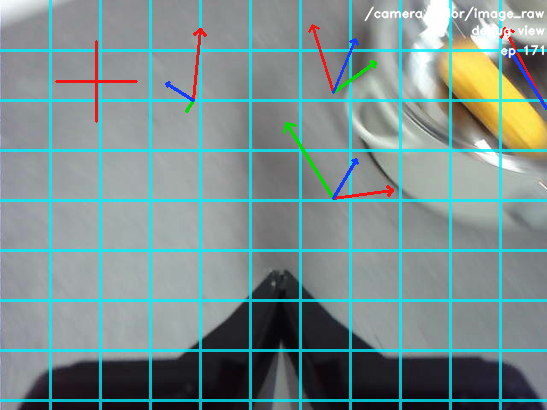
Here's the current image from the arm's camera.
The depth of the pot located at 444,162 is 31.4 centimeters.
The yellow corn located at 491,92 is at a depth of 36.7 centimeters.
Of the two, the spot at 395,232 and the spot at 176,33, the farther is the spot at 176,33.
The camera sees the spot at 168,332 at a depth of 41.2 centimeters.
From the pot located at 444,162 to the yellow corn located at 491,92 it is 11.1 centimeters.
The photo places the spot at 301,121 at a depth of 48.1 centimeters.
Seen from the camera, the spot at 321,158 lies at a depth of 46.0 centimeters.
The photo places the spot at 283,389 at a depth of 38.1 centimeters.
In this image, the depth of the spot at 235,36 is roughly 54.3 centimeters.
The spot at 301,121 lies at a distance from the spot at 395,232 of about 17.7 centimeters.
